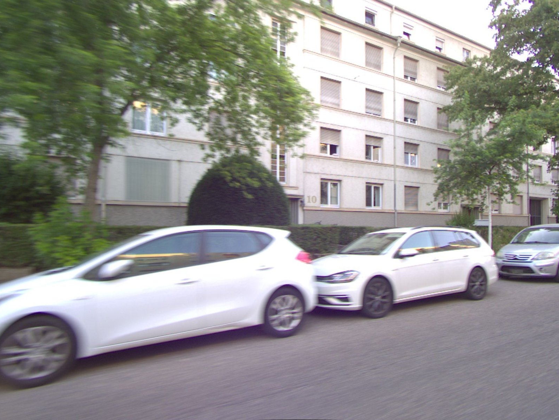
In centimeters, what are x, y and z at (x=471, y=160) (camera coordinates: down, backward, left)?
(-210, -1476, -849)

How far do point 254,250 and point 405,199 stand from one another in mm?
21913

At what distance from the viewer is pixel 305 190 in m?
20.3

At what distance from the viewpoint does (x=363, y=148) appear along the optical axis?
73.5 feet

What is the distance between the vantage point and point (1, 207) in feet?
31.3

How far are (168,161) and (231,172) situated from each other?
7834 mm

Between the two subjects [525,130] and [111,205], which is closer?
[525,130]

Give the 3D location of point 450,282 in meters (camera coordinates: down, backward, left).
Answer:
(1.31, -6.28, -3.22)

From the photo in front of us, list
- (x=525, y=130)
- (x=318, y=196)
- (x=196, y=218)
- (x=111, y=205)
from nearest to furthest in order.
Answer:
1. (x=196, y=218)
2. (x=525, y=130)
3. (x=111, y=205)
4. (x=318, y=196)

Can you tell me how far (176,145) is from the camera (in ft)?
55.7

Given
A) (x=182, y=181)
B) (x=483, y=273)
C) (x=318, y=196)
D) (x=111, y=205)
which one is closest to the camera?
(x=483, y=273)

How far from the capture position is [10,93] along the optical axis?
560 cm

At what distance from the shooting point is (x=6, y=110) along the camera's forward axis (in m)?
5.68

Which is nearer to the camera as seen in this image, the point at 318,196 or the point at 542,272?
the point at 542,272

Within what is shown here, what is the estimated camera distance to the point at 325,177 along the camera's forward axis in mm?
21040

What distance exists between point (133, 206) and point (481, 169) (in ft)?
52.1

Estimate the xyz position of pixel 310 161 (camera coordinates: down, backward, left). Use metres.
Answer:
(-2.77, -20.47, -1.88)

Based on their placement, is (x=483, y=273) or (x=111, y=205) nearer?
(x=483, y=273)

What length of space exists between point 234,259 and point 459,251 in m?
4.61

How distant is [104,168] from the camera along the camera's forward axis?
15581mm

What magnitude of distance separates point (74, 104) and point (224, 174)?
489cm

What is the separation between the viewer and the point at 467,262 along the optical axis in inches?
256

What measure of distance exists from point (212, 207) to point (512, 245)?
922 cm
